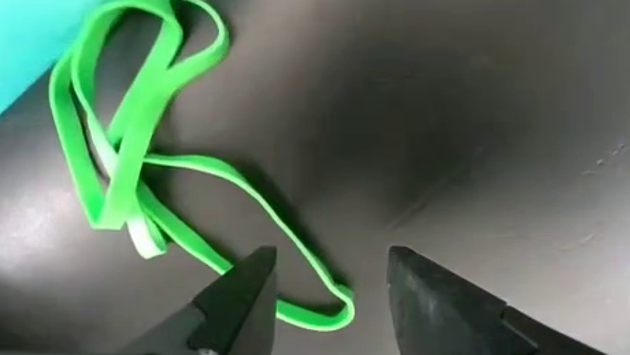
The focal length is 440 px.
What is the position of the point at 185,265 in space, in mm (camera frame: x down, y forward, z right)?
(28, 139, -42)

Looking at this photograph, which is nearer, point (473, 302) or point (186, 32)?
point (473, 302)

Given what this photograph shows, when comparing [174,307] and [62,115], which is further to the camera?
[174,307]

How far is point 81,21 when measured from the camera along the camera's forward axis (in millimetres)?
103

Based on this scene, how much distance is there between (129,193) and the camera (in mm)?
113

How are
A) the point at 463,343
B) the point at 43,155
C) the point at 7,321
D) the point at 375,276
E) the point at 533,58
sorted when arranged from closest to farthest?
the point at 463,343 < the point at 375,276 < the point at 533,58 < the point at 43,155 < the point at 7,321

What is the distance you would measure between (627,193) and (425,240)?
51 mm

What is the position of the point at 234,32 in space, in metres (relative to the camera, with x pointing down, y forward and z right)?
(-0.037, 0.114, -0.021)

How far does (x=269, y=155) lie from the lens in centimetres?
12.4

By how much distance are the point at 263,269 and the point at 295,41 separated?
5.9 centimetres

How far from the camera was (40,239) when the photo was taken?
142mm

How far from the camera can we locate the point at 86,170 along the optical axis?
4.83 inches

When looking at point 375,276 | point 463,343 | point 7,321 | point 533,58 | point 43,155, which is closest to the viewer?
point 463,343

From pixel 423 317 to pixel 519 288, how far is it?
2.86 inches

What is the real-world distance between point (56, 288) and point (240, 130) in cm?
9.1

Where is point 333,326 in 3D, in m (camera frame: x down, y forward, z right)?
(0.045, 0.134, 0.005)

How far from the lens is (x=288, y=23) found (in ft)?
0.37

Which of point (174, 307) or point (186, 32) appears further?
point (174, 307)

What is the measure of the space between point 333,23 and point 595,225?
0.281ft

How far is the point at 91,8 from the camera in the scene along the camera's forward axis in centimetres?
10.1

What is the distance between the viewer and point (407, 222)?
12.6 cm

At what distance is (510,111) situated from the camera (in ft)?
0.37

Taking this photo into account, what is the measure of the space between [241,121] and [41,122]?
6.3 cm
